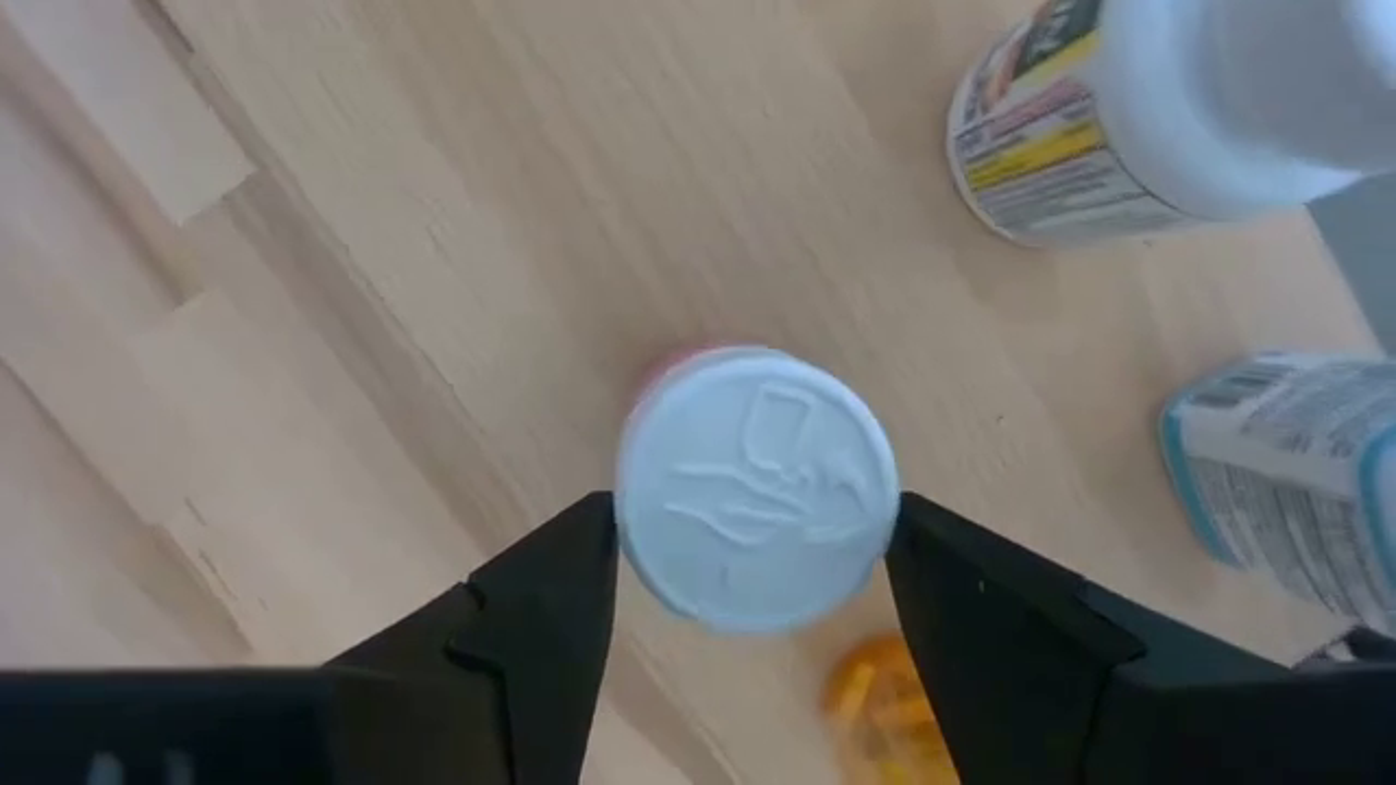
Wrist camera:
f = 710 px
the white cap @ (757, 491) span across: 1.5 inches
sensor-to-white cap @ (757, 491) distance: 3.8 inches
